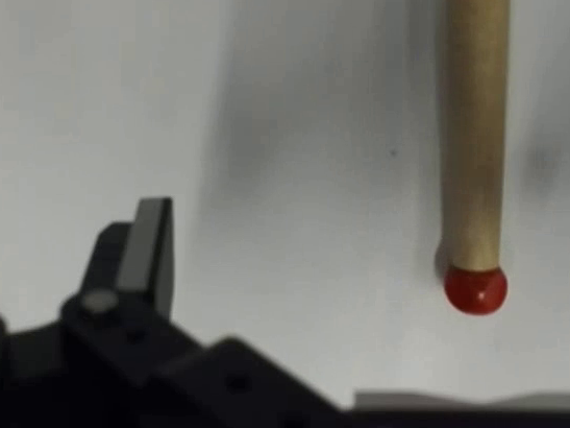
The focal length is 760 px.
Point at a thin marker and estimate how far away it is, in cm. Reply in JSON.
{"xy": [477, 36], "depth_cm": 17.1}
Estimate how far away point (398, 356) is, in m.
0.20
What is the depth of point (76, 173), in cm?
20.0
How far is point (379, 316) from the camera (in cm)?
19.9
